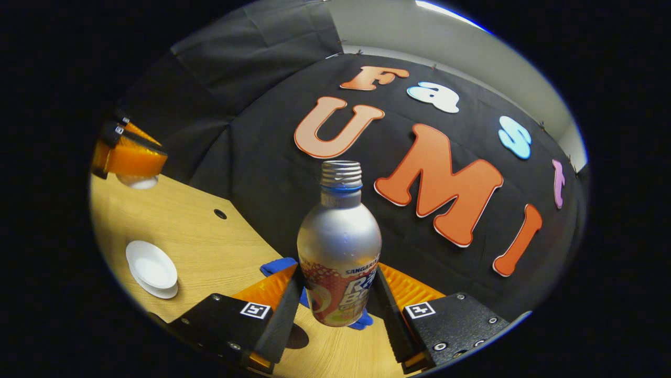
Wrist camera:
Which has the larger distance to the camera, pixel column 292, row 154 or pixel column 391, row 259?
pixel column 292, row 154
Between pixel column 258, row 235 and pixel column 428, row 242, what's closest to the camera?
pixel column 428, row 242
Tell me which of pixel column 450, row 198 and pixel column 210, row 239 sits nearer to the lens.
pixel column 210, row 239
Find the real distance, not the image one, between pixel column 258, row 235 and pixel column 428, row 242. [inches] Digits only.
23.3
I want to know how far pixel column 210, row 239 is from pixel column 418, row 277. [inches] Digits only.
24.0
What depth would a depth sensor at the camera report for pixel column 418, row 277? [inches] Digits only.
15.9
